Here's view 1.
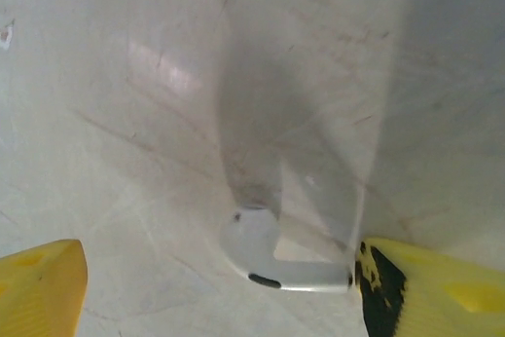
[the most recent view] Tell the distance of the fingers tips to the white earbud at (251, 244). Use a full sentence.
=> Measured at the fingertips, my distance to the white earbud at (251, 244) is 1.4 centimetres.
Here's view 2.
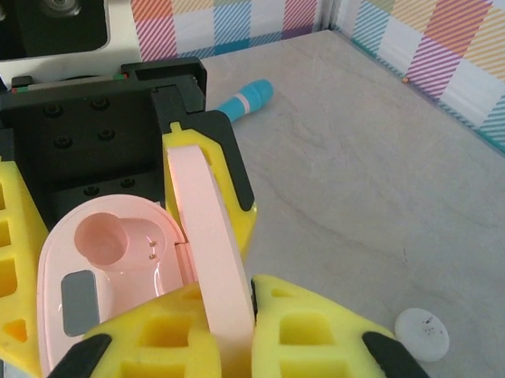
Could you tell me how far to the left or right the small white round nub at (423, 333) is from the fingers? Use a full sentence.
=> The lateral offset of the small white round nub at (423, 333) from the gripper fingertips is 18.8 centimetres to the right.
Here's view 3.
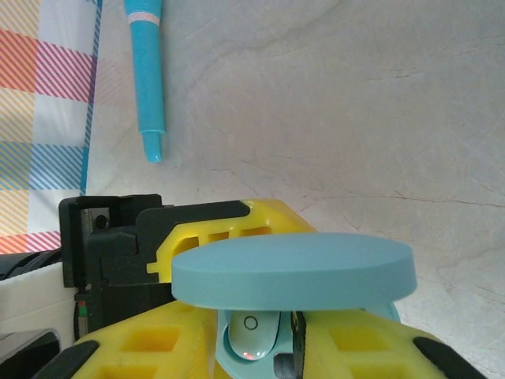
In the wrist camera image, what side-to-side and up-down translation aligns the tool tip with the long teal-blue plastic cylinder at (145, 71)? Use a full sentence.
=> In its own frame, the gripper should go toward the long teal-blue plastic cylinder at (145, 71) by 12.7 centimetres to the left and 3.7 centimetres up.
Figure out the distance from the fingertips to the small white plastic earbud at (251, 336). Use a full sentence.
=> The small white plastic earbud at (251, 336) sits 1.1 centimetres from the gripper's fingertips.
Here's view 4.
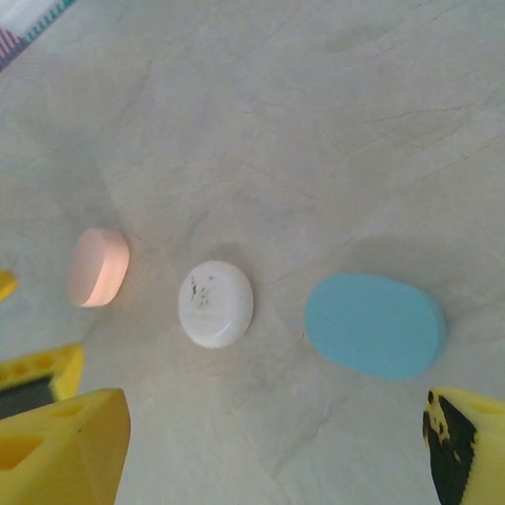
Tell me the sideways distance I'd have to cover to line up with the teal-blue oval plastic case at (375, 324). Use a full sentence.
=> The off-center distance of the teal-blue oval plastic case at (375, 324) from the gripper centerline is 4.2 centimetres to the right.
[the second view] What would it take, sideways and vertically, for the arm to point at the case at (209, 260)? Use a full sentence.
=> The horizontal and vertical correction to target the case at (209, 260) is 0.5 centimetres to the left and 2.7 centimetres up.
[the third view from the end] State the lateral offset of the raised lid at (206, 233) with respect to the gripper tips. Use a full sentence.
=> Measured left/right from the fingertips, the raised lid at (206, 233) sits 0.6 centimetres to the left.
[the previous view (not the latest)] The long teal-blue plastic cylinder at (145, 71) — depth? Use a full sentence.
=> The z-distance from the camera to the long teal-blue plastic cylinder at (145, 71) is 36.9 centimetres.
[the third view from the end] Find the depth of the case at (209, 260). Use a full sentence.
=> The case at (209, 260) lies at roughly 6.6 centimetres from the camera.
